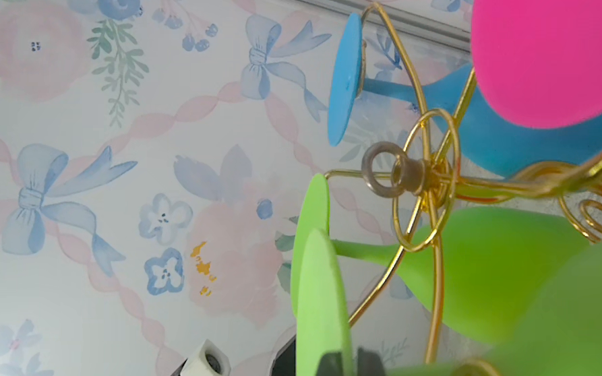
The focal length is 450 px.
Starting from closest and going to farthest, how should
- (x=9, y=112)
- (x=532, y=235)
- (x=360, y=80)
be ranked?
(x=360, y=80) → (x=532, y=235) → (x=9, y=112)

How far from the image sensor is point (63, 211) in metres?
0.695

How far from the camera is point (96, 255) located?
0.700 meters

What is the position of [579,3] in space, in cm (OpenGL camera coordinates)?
(5.4, 3.3, -7.8)

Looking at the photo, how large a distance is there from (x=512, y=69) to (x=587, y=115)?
28mm

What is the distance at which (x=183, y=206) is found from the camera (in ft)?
2.394

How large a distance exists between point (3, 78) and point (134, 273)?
1.073 feet

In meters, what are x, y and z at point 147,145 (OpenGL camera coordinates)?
(-0.231, 0.066, -0.725)

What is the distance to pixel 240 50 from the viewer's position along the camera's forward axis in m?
0.768

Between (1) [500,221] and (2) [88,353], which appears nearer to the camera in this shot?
(1) [500,221]

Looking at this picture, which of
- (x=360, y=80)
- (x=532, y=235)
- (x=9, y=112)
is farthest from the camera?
(x=9, y=112)

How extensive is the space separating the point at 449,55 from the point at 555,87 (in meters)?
0.826

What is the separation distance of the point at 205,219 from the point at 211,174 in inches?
2.55

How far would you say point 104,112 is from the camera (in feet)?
2.353

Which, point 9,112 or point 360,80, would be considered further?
point 9,112

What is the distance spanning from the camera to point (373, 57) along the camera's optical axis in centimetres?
81.4

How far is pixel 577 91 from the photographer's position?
75 millimetres

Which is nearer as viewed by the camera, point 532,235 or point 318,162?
point 532,235

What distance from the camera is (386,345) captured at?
784 millimetres

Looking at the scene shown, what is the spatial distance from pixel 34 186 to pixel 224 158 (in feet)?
0.852

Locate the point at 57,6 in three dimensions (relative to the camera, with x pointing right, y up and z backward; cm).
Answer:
(-37.4, 26.9, -71.9)

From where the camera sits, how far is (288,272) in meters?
0.757

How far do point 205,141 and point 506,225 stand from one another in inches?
22.02
